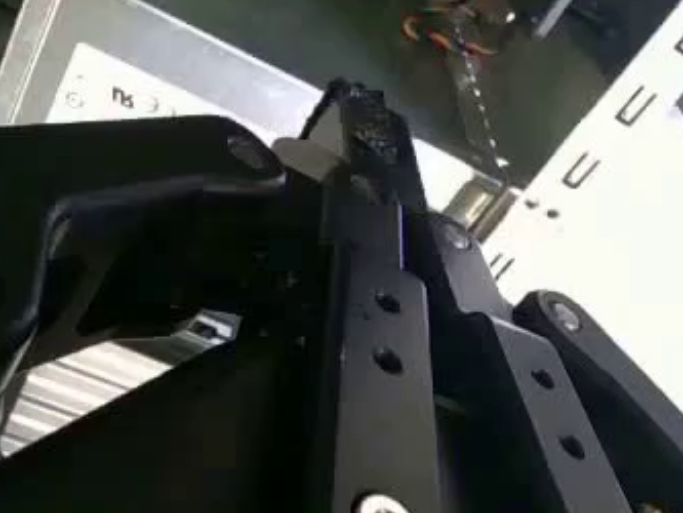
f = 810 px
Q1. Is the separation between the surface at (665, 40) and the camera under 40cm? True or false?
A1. True

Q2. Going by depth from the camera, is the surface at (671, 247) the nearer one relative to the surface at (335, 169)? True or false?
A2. False

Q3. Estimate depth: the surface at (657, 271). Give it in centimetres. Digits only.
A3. 45.4

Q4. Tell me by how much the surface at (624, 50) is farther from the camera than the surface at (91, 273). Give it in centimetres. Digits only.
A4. 10.4

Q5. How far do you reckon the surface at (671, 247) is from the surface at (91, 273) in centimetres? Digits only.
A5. 40.6

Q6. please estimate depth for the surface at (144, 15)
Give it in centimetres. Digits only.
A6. 20.3

